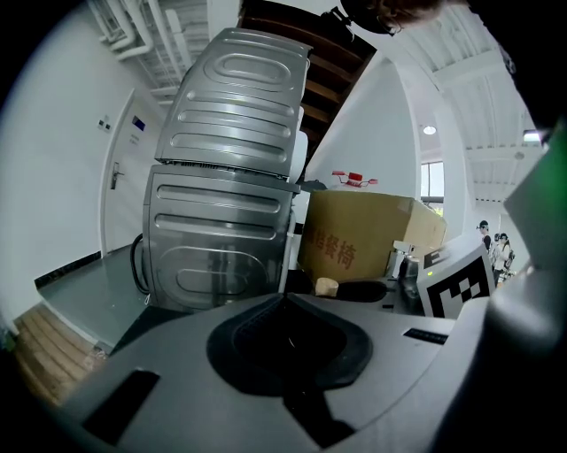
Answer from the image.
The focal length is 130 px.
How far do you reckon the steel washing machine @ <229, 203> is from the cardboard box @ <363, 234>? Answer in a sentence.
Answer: The actual distance between the steel washing machine @ <229, 203> and the cardboard box @ <363, 234> is close to 436 mm.
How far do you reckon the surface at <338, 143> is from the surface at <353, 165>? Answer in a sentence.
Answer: The actual distance between the surface at <338, 143> and the surface at <353, 165> is close to 448 mm.
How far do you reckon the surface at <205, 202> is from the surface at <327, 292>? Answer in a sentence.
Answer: The actual distance between the surface at <205, 202> and the surface at <327, 292> is close to 405 mm.
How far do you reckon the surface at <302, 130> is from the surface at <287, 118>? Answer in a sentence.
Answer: The actual distance between the surface at <302, 130> and the surface at <287, 118> is close to 1431 mm.
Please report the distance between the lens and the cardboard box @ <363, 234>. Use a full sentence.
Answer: The distance between the camera and the cardboard box @ <363, 234> comes out to 393 mm.
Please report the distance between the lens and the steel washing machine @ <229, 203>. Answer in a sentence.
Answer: Measured from the camera, the steel washing machine @ <229, 203> is 398 mm away.
